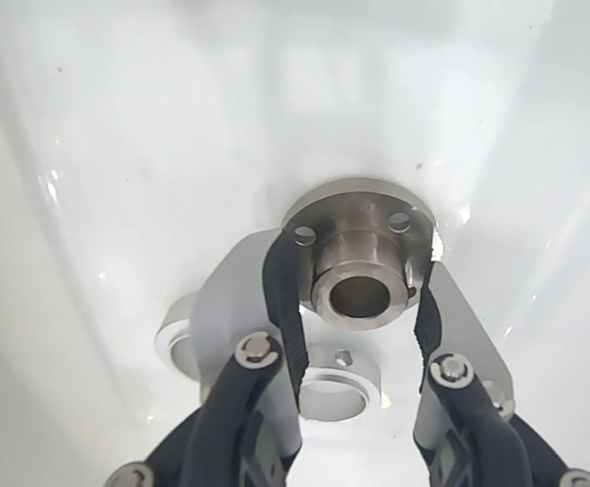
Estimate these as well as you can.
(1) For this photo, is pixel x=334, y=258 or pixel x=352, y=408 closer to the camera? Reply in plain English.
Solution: It's pixel x=334, y=258.
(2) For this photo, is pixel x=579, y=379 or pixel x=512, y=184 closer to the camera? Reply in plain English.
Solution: It's pixel x=512, y=184.
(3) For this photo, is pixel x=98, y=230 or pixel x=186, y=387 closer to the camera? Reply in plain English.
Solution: It's pixel x=98, y=230.
